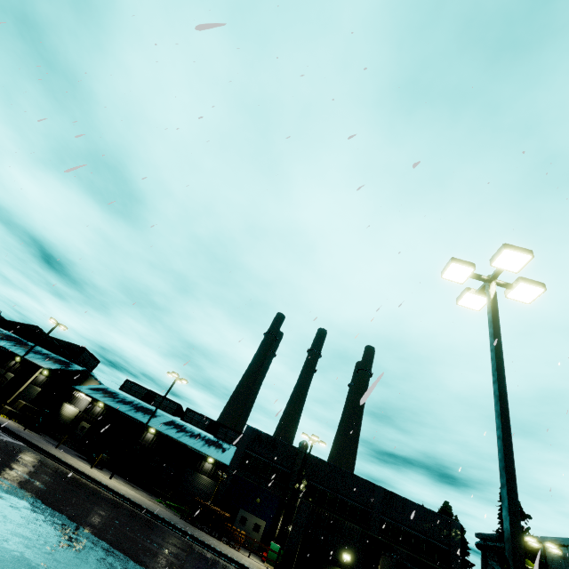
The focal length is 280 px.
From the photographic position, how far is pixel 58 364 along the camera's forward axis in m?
36.9

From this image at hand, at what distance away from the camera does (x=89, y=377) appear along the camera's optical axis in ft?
135

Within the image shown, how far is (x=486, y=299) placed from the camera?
7781 mm

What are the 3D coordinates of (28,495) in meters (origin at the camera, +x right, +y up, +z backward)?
(-10.15, -8.36, -11.26)

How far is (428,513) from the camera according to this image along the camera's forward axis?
30562 mm

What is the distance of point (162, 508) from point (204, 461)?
15961mm

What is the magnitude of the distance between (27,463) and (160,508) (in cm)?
1160

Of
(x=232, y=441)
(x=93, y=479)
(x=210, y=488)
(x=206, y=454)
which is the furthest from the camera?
(x=232, y=441)

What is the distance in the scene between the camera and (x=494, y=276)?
7910 millimetres

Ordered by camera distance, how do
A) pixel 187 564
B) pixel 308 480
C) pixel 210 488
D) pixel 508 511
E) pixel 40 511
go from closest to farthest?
1. pixel 508 511
2. pixel 40 511
3. pixel 187 564
4. pixel 308 480
5. pixel 210 488

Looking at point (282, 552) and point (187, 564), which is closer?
point (187, 564)

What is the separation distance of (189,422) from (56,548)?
39852 millimetres

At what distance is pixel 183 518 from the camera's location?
79.9ft

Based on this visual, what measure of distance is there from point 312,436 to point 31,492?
20.6 meters

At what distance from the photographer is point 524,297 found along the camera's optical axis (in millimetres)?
7992

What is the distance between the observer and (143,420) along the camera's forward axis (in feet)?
120

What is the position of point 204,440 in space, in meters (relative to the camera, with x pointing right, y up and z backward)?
(-10.73, -21.05, -38.38)

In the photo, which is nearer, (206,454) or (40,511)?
(40,511)

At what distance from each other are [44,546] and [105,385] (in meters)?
43.1

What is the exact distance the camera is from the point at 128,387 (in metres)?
47.6

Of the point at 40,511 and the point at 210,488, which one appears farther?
the point at 210,488

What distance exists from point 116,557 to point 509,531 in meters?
12.1

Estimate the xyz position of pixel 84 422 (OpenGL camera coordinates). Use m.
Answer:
(-28.98, -19.98, -41.12)
